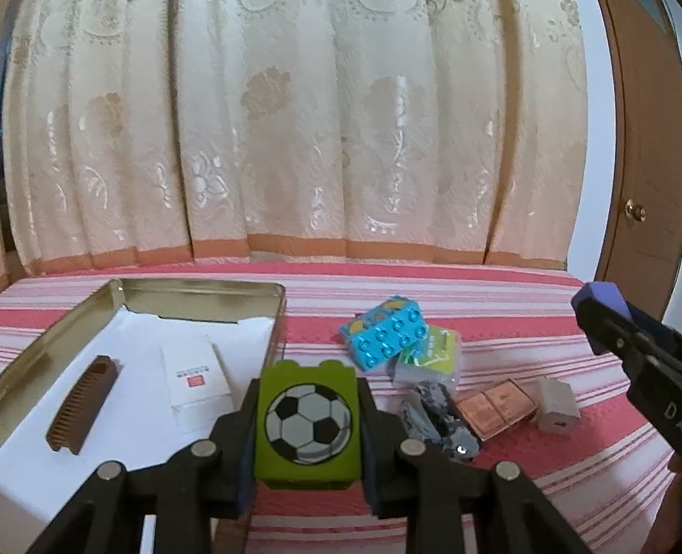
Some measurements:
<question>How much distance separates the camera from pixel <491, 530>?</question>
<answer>About 5.0 cm</answer>
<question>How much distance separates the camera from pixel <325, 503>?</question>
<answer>About 14.4 cm</answer>
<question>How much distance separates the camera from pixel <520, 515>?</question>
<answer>About 4.7 cm</answer>
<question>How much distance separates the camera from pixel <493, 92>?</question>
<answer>About 42.1 cm</answer>
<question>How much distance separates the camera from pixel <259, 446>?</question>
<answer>About 8.1 cm</answer>
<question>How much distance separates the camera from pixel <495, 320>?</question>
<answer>About 36.5 cm</answer>
